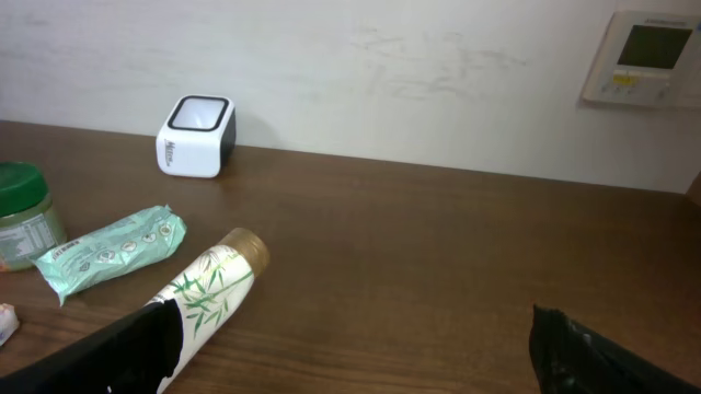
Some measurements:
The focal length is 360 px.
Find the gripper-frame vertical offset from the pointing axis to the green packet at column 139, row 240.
You'd move 10.6 cm down.

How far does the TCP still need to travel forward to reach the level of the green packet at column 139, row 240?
Estimated 21.3 cm.

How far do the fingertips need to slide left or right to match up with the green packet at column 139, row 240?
It's 19.8 cm left.

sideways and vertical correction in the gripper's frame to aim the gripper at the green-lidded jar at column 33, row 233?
Shift 28.8 cm left and 9.4 cm down.

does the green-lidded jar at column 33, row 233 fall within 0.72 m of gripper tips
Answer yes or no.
yes

